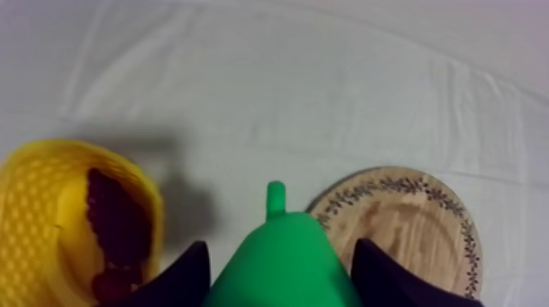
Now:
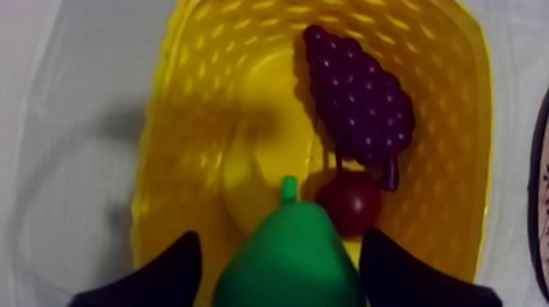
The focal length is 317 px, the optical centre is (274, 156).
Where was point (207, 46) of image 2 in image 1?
[26, 186]
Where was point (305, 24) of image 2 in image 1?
[88, 166]
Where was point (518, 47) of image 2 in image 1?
[279, 169]
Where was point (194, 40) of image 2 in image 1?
[15, 185]
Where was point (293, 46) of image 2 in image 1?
[87, 178]
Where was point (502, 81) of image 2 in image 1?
[253, 201]
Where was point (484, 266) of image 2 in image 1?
out of view
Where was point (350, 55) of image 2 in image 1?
[106, 195]
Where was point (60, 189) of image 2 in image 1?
out of view
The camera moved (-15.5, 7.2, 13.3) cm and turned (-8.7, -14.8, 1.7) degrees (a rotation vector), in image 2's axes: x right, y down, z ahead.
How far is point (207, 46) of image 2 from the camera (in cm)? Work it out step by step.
Same point in image 1: (26, 186)
Lens distortion: too large to triangulate
Estimated depth ≈ 20.4 cm
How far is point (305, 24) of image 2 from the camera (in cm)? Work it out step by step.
Same point in image 1: (88, 166)
Lens distortion: too large to triangulate
Estimated depth ≈ 23.9 cm
